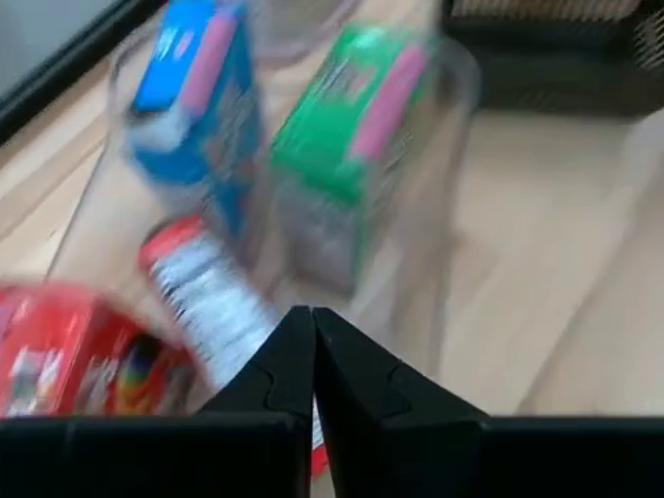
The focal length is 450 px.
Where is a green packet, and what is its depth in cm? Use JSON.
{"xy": [340, 140], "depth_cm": 15.9}
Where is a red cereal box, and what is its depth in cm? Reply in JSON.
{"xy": [61, 358], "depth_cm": 14.4}
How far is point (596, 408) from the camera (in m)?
0.229
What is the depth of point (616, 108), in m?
0.271
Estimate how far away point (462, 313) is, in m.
0.256
